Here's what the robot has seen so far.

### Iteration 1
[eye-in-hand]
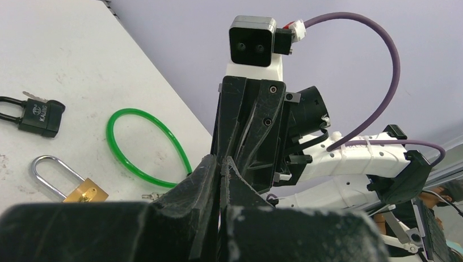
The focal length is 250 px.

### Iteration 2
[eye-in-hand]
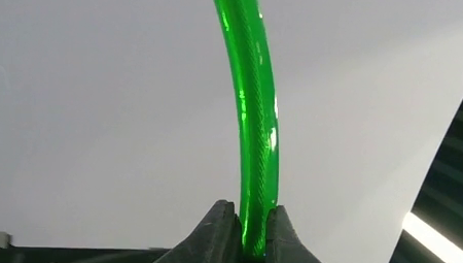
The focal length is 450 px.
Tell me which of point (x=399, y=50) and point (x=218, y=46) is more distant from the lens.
Point (x=399, y=50).
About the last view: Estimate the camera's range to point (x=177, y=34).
65.2 cm.
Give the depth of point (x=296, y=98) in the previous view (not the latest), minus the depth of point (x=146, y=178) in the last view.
-45.9 cm.
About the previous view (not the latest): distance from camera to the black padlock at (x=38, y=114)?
37.0 cm.
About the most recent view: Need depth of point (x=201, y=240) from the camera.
10.5 cm.
